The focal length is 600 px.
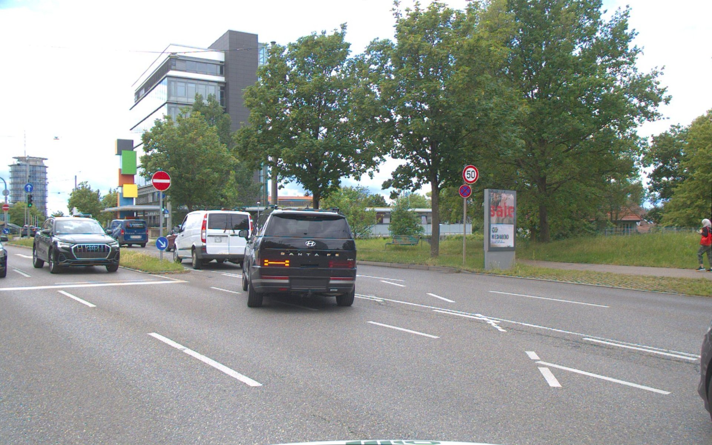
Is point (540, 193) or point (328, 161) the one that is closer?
point (328, 161)

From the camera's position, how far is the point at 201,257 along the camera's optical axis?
760 inches

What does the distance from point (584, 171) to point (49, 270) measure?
2082cm

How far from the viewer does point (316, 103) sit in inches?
1104

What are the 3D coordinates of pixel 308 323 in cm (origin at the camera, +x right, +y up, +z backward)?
(-81, -150, -904)

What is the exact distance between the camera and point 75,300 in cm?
1136

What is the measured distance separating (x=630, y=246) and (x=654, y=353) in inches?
701

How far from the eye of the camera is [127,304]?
10.8 meters

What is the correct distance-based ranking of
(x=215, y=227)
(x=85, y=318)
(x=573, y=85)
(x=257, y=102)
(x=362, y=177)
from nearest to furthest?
(x=85, y=318)
(x=215, y=227)
(x=573, y=85)
(x=257, y=102)
(x=362, y=177)

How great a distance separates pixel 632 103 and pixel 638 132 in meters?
2.14

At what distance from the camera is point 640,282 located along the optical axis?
16.2 metres

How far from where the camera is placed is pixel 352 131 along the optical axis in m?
26.2

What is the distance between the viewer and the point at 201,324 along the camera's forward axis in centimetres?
865

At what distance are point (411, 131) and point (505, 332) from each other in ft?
42.3

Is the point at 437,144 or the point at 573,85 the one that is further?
the point at 573,85

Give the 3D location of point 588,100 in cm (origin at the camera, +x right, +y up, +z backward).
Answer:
(996, 494, -2629)

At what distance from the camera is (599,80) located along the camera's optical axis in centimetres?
2466

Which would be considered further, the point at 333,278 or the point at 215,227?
the point at 215,227

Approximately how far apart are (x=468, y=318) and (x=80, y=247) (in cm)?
1219

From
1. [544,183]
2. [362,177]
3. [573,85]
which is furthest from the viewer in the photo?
[362,177]

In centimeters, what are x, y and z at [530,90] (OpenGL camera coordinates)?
(734, 531, -2604)

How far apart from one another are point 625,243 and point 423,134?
33.4 ft

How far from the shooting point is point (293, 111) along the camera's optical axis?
28.0 m
